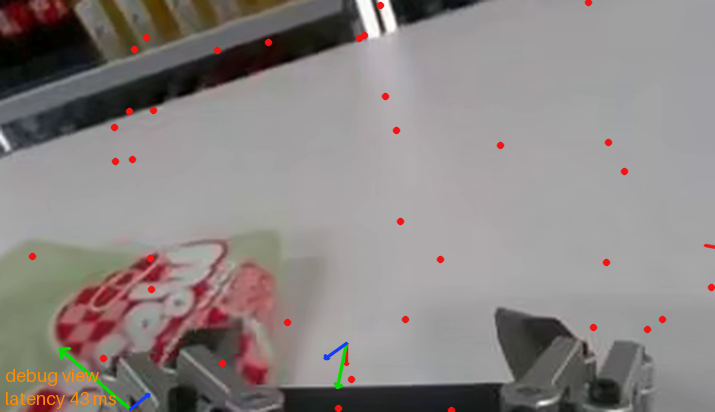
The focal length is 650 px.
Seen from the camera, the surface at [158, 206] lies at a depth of 45.8 centimetres.
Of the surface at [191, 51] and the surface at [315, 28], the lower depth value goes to the surface at [191, 51].
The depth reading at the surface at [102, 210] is 48.0 centimetres.
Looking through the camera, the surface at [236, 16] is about 105.1 centimetres away.
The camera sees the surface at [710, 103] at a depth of 34.9 centimetres.
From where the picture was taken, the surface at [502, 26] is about 51.2 centimetres away.
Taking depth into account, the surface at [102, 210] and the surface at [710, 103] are 41.0 centimetres apart.
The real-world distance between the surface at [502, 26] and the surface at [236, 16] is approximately 64.7 centimetres.
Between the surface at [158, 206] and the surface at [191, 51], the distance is 66.8 centimetres.
